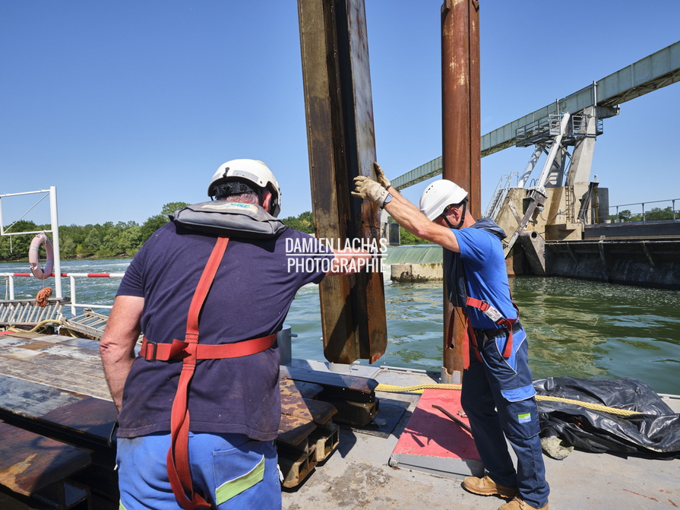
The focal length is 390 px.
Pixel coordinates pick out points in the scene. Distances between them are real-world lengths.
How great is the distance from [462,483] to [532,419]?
2.48 ft

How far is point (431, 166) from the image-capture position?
50.1 meters

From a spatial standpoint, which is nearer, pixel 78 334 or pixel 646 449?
pixel 646 449

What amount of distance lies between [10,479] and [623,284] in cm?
2277

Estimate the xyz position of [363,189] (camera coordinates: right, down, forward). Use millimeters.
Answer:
(152, -425, 2540)

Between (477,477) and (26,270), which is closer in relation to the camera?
(477,477)

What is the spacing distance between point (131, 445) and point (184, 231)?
769mm

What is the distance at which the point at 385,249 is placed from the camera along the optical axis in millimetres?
2909

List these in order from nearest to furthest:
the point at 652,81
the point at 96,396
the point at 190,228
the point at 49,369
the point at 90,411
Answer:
the point at 190,228 → the point at 90,411 → the point at 96,396 → the point at 49,369 → the point at 652,81

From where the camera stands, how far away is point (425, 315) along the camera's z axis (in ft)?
45.8

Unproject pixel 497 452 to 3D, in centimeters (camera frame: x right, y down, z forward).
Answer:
(104, 131, 260)

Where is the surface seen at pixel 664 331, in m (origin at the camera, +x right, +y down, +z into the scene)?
(8.81, 2.06, 10.70)

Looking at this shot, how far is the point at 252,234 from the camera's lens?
4.74ft

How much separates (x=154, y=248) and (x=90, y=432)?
4.86 ft

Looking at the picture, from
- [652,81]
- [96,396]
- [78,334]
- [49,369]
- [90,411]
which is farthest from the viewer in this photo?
[652,81]

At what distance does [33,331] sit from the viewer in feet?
19.9

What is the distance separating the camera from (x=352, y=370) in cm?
497

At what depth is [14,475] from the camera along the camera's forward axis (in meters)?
1.66

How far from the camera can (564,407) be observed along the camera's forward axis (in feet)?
11.0

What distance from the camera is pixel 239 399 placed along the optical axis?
1.35 metres

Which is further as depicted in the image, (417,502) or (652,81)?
(652,81)

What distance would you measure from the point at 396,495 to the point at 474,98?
3865 millimetres

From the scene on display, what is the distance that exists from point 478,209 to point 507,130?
36.9m
